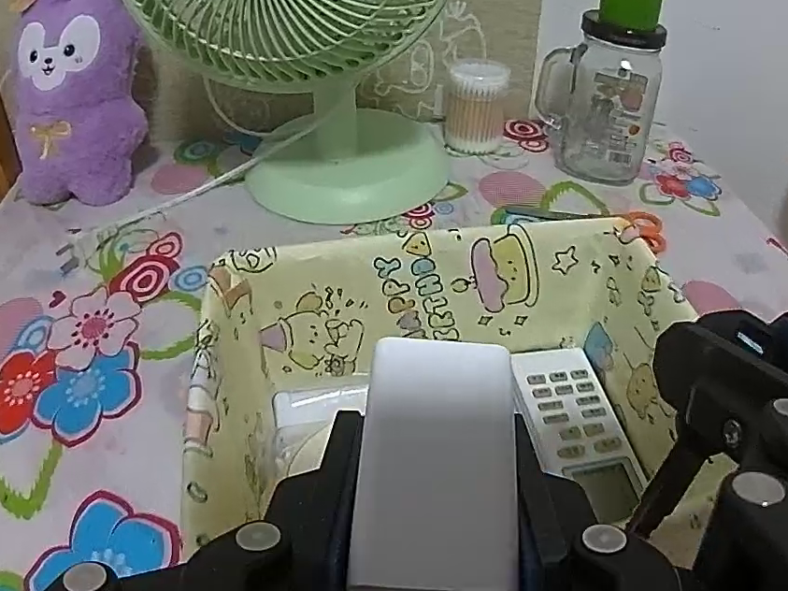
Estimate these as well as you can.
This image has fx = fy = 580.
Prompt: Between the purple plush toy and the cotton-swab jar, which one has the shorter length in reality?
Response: cotton-swab jar

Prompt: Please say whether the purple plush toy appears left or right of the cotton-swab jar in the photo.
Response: left

